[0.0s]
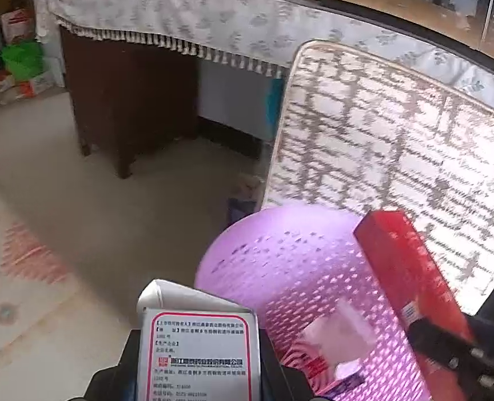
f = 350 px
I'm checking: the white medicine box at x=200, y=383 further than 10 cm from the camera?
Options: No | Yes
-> No
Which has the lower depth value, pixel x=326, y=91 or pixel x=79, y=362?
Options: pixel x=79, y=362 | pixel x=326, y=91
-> pixel x=79, y=362
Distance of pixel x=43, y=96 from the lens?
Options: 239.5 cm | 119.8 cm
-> 239.5 cm
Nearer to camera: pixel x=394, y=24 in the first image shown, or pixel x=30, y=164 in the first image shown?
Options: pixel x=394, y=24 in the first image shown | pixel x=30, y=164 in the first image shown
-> pixel x=394, y=24 in the first image shown
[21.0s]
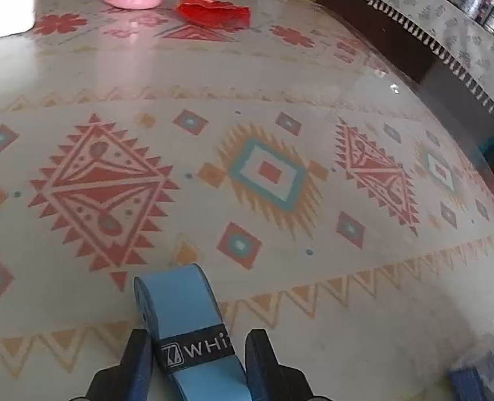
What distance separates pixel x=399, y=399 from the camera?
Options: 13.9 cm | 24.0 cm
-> 13.9 cm
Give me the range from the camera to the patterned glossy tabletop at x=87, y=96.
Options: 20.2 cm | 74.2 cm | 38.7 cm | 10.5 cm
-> 20.2 cm
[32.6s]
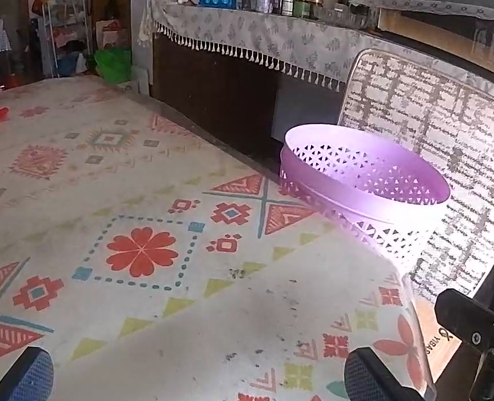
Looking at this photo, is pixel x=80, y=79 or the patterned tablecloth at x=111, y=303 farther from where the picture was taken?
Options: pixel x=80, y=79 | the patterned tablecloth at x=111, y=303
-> pixel x=80, y=79
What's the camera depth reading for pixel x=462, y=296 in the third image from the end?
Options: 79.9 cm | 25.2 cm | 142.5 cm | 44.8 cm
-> 44.8 cm
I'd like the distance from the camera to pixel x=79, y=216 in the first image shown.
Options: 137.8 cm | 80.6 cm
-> 137.8 cm
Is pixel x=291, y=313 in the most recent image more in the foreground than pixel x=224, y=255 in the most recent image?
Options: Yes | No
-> Yes
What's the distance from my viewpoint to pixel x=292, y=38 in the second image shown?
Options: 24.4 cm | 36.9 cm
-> 36.9 cm
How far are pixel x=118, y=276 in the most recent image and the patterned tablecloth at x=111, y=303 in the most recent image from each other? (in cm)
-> 2.5 cm.
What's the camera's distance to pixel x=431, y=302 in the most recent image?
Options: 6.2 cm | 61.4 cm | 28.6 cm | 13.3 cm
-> 61.4 cm
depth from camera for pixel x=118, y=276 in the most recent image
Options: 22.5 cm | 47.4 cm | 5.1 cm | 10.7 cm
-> 22.5 cm
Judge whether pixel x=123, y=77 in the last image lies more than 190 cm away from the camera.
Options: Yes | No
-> Yes
